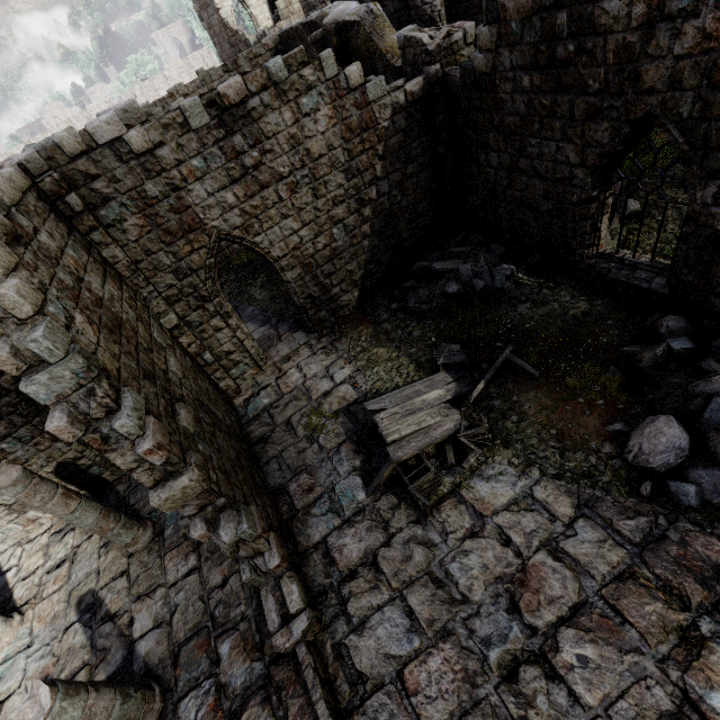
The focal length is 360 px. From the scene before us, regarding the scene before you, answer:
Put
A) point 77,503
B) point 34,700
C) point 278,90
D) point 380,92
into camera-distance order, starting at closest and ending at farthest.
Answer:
1. point 34,700
2. point 77,503
3. point 278,90
4. point 380,92

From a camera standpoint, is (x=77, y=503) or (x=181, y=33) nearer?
(x=77, y=503)

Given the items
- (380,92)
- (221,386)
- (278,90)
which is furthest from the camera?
(221,386)

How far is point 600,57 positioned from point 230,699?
39.8 feet

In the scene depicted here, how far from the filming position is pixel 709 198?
5738 mm

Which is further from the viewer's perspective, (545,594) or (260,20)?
(260,20)

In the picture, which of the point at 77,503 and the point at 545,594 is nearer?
the point at 545,594

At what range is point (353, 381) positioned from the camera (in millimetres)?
9789

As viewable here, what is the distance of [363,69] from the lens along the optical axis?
11.5 m

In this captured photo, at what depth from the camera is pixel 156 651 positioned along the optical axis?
686 centimetres

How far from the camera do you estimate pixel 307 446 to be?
888 centimetres

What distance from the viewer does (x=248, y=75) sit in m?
7.48

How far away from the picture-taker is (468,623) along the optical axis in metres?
5.52

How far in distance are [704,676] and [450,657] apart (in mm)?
3058

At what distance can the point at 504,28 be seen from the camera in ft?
22.7

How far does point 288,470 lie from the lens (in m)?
8.59

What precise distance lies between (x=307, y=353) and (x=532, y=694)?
883 centimetres

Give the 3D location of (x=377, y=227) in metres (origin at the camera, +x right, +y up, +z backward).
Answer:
(0.52, 3.92, -10.67)

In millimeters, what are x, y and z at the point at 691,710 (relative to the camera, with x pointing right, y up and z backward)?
(3911, -4137, -4250)

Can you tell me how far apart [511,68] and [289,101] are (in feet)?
15.4

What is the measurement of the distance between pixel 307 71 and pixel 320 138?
1.29 metres

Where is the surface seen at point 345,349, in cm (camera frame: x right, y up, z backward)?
(-42, 32, -1075)

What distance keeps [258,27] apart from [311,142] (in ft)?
81.8
